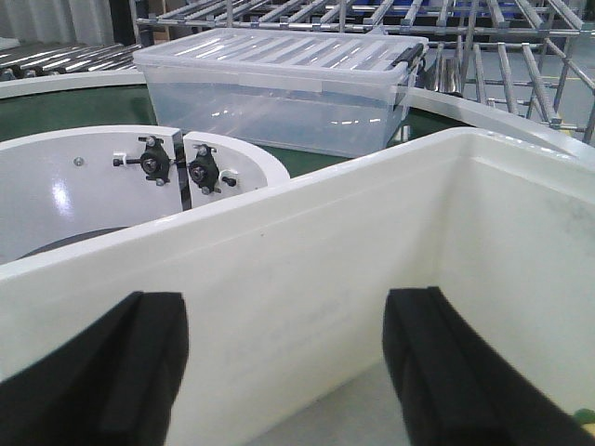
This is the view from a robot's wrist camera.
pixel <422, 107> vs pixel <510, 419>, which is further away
pixel <422, 107>
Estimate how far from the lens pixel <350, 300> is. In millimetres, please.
367 mm
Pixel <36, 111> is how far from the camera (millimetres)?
1230 mm
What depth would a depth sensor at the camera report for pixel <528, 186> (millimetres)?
338 mm
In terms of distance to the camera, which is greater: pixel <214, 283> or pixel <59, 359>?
pixel <214, 283>
